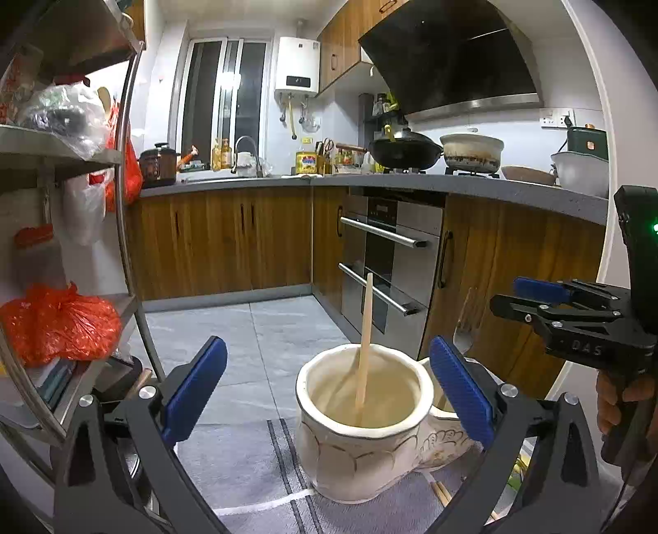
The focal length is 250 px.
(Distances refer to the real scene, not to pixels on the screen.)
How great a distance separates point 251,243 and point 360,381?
1.419 meters

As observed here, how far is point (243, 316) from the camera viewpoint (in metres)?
1.446

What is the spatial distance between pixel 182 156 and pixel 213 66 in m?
0.872

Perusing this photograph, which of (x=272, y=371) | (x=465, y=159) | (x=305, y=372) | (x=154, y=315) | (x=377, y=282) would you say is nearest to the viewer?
(x=305, y=372)

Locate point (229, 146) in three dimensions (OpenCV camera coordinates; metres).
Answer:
(-0.777, -0.990, 1.765)

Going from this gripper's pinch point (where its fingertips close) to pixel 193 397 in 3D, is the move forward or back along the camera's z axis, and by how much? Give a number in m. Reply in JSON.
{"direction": "back", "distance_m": 0.054}

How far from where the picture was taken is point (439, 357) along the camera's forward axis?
10.0 centimetres

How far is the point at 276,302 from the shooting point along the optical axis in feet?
5.380

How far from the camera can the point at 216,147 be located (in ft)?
5.633

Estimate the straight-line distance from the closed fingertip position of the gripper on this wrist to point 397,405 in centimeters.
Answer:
8.6

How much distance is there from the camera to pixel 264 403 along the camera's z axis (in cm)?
83.9

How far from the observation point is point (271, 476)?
6.85 inches

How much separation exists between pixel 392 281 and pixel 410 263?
0.391 ft

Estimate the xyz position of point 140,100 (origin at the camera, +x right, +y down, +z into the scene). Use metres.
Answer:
(-1.286, -1.173, 1.089)

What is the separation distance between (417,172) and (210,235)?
3.851ft

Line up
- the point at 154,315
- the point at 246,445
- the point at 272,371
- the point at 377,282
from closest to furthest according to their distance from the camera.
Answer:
the point at 246,445, the point at 377,282, the point at 272,371, the point at 154,315

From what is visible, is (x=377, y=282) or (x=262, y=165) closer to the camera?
(x=377, y=282)

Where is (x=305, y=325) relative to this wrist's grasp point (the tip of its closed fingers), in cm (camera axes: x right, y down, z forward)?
(-11.2, 27.6, 126.4)

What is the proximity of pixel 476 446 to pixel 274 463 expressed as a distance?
0.216 meters

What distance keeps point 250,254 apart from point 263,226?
0.616 ft

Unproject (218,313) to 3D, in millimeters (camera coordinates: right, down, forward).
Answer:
(-660, 269, 1456)

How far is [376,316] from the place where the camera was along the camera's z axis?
0.963 meters

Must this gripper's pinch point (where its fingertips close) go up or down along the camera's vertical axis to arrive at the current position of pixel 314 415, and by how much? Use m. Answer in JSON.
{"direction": "down", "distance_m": 0.042}

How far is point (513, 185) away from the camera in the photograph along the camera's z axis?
1.187 ft

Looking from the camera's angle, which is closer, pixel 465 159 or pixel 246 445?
pixel 246 445

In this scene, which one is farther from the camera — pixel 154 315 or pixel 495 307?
pixel 154 315

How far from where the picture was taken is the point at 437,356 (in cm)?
10.2
